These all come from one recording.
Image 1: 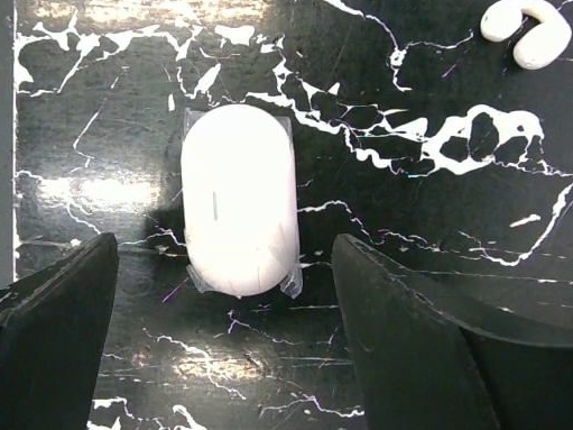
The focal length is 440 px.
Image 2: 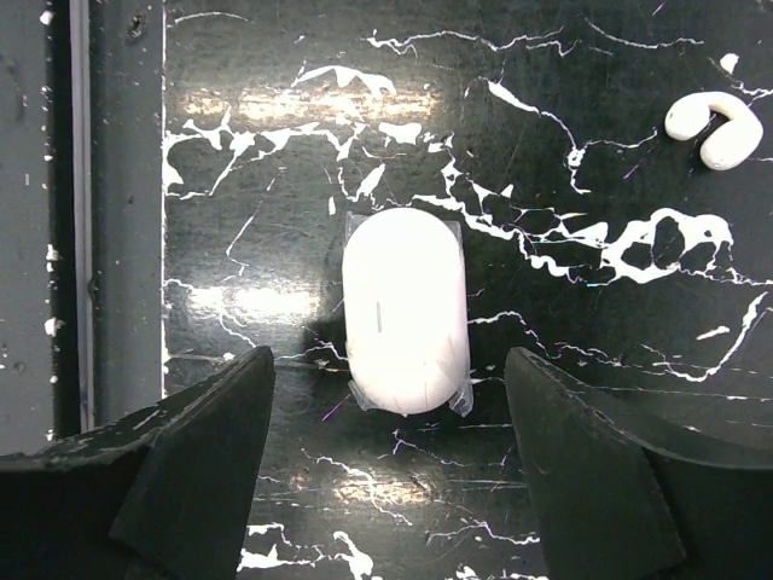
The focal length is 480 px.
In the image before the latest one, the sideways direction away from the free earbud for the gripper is left.
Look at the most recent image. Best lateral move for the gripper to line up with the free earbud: right.
